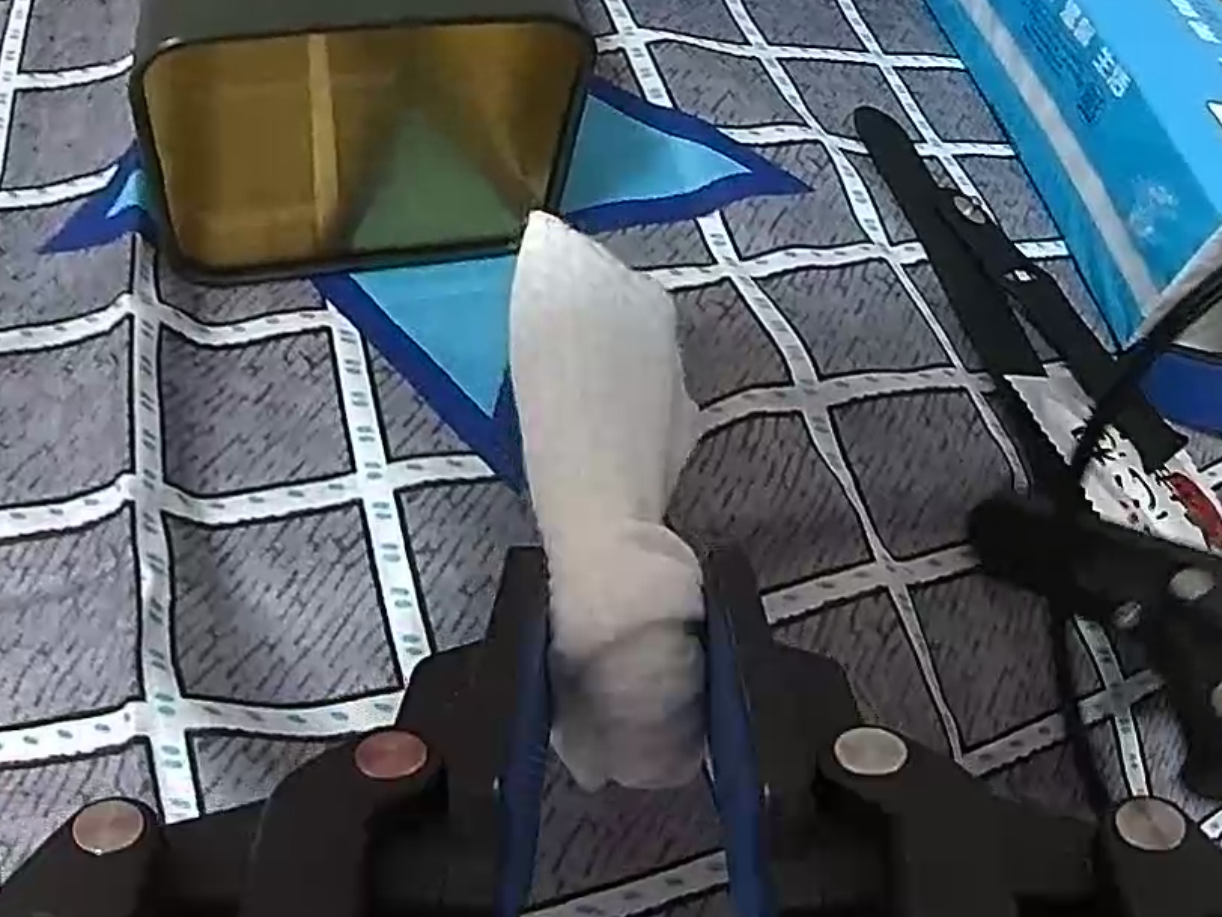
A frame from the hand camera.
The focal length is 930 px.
Input: To push the dark tin box at pixel 352,2 off the nearer of the photo's left and right edges, which side of it do I poke, right or left?
Output: right
Input: In a top-bottom mirrored copy of this photo, which side shows the dark tin box at pixel 352,2, left or right?
Output: left
